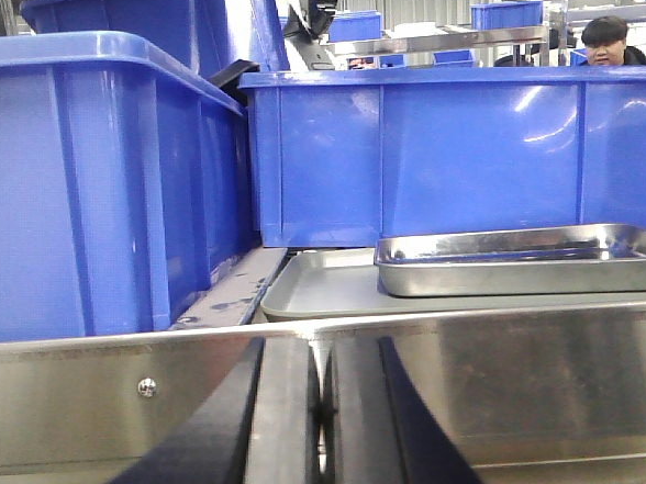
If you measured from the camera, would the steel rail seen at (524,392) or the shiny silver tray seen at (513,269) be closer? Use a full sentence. Between the steel rail seen at (524,392) and the shiny silver tray seen at (513,269), the one that comes first in depth is the steel rail.
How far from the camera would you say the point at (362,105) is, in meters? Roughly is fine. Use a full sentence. The point at (362,105) lies at roughly 0.53 m from the camera.
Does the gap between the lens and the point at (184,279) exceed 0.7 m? No.
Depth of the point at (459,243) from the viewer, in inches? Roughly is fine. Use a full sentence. Measured from the camera, the point at (459,243) is 21 in away.
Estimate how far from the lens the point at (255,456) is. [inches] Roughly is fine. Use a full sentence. The point at (255,456) has a depth from the camera of 3 in.
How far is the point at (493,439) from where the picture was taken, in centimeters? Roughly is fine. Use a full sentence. The range from the camera to the point at (493,439) is 27 cm.
